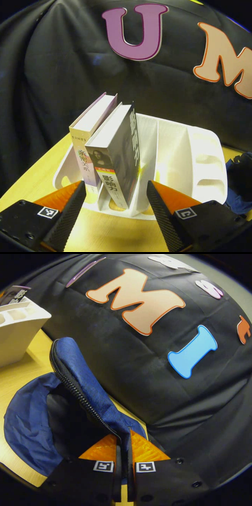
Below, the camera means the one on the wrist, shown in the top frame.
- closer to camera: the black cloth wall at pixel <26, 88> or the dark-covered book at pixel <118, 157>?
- The dark-covered book
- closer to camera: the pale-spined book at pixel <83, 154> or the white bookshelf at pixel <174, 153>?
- The pale-spined book
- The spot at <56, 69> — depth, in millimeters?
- 419 millimeters
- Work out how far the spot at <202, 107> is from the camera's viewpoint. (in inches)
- 17.3 inches
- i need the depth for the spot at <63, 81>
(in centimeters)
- 47.2 centimeters
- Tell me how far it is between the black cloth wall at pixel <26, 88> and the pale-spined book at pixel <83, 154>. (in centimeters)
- 52.8 centimeters
